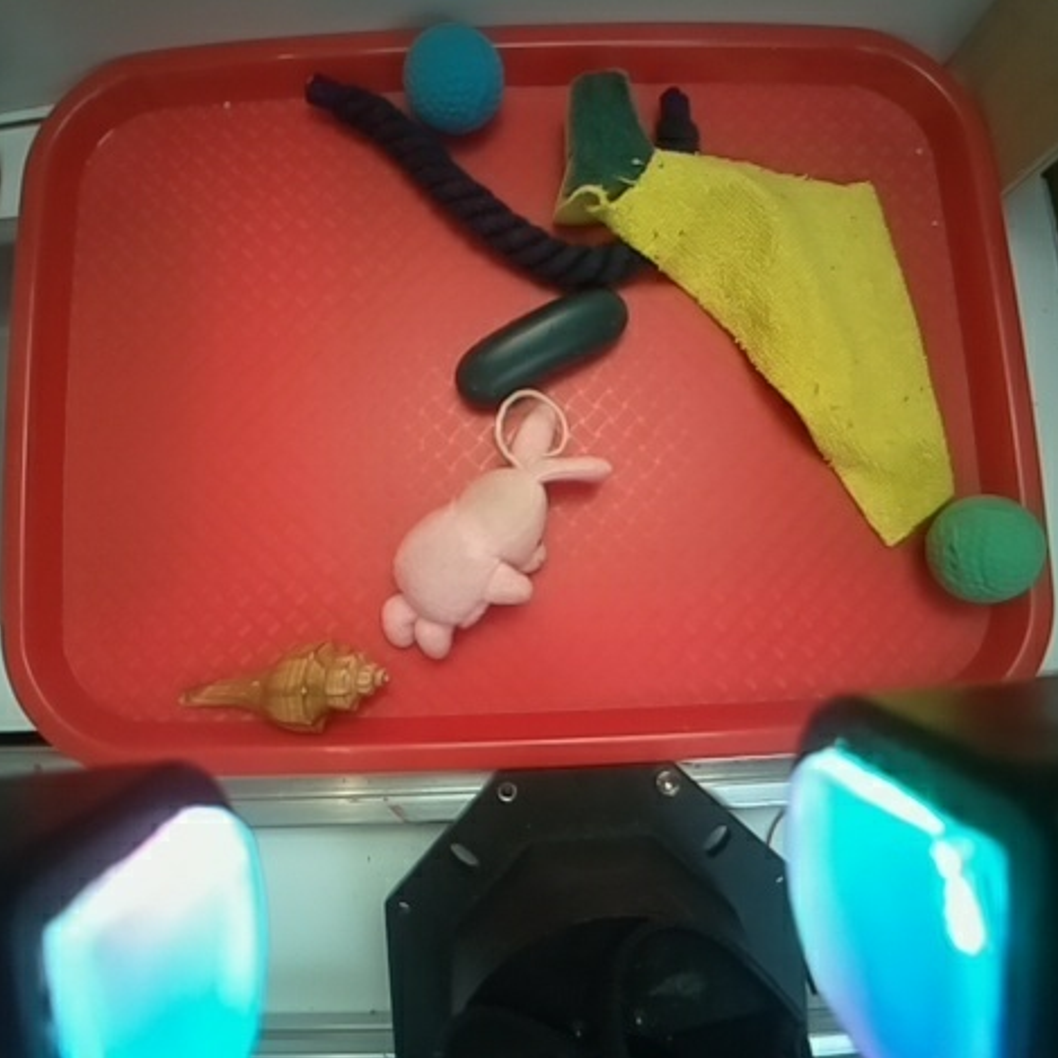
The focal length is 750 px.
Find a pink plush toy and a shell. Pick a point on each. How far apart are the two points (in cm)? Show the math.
Pink plush toy: at (481, 544), depth ≈ 29.4 cm
Shell: at (298, 686), depth ≈ 28.8 cm
Gap across the image ≈ 9.0 cm
Depth gap = 29.4 - 28.8 = 0.6 cm
Total distance = √(gap across the image² + depth gap²) = √(9.0² + 0.6²) = 9.0 cm
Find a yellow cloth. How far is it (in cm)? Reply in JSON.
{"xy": [813, 330], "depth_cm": 30.9}
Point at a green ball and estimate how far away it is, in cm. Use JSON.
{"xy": [982, 549], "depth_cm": 28.6}
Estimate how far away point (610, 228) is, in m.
0.328
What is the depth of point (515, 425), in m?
0.321
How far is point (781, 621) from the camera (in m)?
0.311
